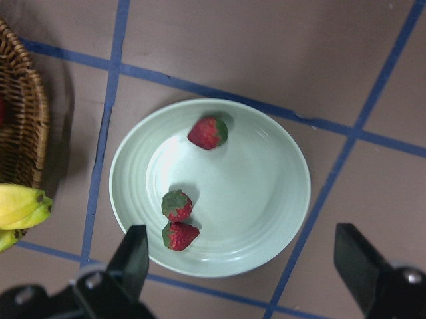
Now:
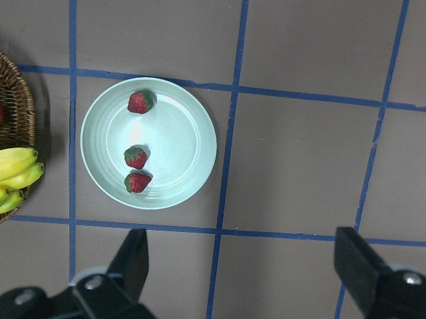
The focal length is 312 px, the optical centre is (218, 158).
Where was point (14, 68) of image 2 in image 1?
[23, 54]
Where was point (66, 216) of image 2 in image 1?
[77, 253]
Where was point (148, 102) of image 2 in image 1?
[220, 135]
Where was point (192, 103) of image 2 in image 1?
[286, 148]
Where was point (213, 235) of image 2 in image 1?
[263, 309]
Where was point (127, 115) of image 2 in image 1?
[185, 145]
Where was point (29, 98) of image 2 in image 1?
[42, 104]
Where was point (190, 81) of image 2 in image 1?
[290, 111]
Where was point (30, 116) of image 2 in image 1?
[41, 129]
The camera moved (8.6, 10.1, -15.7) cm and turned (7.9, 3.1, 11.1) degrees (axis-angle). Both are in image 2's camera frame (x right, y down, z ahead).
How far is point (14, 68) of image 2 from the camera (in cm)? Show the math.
In image 1: (23, 54)
Lens distortion: small
Corrected for the turn = (23, 54) rotated by (-7.9, -3.1, -11.1) degrees = (-8, 138)
Disparity in y = 138 - 68 = 70 px
Pixels from centre = 138 - 158 = -20 px
Depth = (focal length * move down - pixels from centre * move ahead) / disparity = (312 * 10.1 - (-20) * (-15.7)) / 70 = (3151.2 - 314) / 70 = 2837.2 / 70 = 40.5 cm
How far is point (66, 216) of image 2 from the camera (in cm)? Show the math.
In image 1: (77, 253)
Lens distortion: small
Corrected for the turn = (77, 253) rotated by (-7.9, -3.1, -11.1) degrees = (74, 335)
Disparity in y = 335 - 216 = 119 px
Pixels from centre = 335 - 158 = 177 px
Depth = (focal length * move down - pixels from centre * move ahead) / disparity = (312 * 10.1 - 177 * (-15.7)) / 119 = (3151.2 - (-2778.9)) / 119 = 5930.1 / 119 = 49.8 cm
